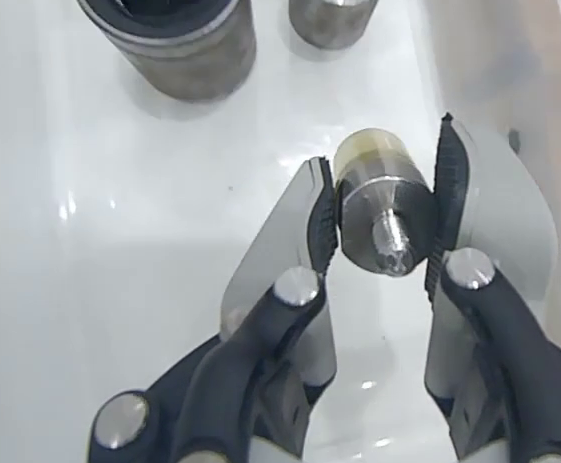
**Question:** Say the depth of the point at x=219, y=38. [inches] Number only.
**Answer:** 6.3

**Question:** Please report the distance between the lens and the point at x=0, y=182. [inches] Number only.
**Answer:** 8.6

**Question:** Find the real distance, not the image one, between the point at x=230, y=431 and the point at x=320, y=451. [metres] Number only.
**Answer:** 0.168

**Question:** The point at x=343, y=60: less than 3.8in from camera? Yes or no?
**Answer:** no

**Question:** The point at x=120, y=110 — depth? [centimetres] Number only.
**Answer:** 22.1

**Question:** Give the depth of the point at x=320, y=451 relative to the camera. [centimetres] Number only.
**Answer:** 22.2

